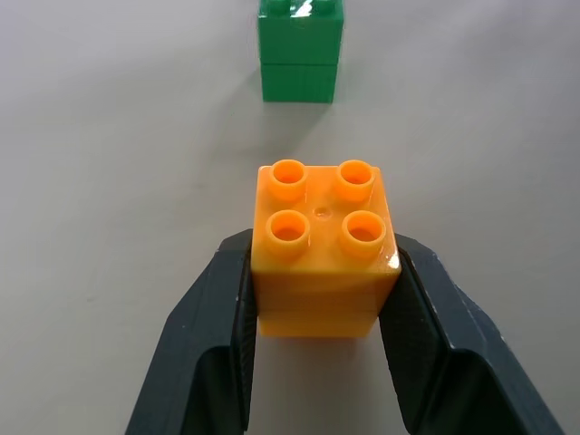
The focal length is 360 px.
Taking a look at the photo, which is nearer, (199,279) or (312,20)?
(199,279)

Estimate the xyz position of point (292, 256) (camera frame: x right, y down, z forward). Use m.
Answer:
(0.000, 0.008, 0.075)

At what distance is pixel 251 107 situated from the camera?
0.563 ft

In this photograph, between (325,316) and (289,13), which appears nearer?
(325,316)

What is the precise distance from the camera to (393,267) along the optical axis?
7.5 cm

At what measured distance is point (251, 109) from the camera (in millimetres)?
171

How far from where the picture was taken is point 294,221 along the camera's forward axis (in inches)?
3.10

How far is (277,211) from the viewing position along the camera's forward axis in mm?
77

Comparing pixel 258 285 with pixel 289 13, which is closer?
pixel 258 285

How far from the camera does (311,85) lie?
6.39 inches

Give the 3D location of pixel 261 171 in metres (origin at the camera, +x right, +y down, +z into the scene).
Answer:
(-0.007, -0.012, 0.092)

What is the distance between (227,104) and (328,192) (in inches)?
4.15

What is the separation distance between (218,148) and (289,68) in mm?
47

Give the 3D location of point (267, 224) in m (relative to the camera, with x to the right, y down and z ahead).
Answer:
(-0.005, 0.001, 0.076)

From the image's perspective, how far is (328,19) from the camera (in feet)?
0.457

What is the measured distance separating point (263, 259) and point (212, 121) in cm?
10.9

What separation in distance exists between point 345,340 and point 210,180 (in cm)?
8.3

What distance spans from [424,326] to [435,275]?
0.040ft

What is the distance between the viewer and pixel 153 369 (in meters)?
0.058

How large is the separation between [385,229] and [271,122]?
0.348ft

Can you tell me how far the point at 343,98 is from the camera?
0.175m
